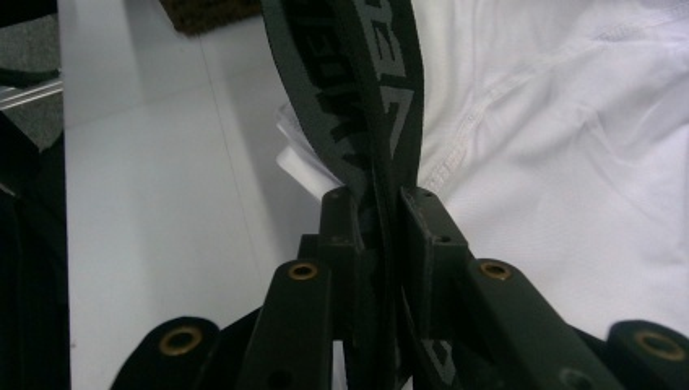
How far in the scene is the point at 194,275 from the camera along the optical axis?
0.202m

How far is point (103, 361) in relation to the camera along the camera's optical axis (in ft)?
0.613

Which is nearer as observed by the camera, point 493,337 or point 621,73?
point 493,337

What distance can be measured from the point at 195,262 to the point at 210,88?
0.412ft

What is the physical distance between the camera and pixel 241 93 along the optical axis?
0.817 ft

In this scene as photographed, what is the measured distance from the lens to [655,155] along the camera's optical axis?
21.2 centimetres

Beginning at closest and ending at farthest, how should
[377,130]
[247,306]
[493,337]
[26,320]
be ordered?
1. [493,337]
2. [377,130]
3. [247,306]
4. [26,320]

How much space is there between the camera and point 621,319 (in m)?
0.173

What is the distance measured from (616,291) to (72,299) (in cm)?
29.5

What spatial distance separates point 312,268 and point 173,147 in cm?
20.5

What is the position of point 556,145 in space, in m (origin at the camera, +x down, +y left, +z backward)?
(-0.029, -0.128, -0.211)

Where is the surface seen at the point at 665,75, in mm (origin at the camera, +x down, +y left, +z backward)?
(-77, -208, -228)

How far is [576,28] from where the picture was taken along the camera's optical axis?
238 millimetres

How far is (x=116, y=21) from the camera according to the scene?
0.933 feet

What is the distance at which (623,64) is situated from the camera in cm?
23.3

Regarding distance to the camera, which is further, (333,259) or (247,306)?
(247,306)

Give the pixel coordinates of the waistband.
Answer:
(358,90)

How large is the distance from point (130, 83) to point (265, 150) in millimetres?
123
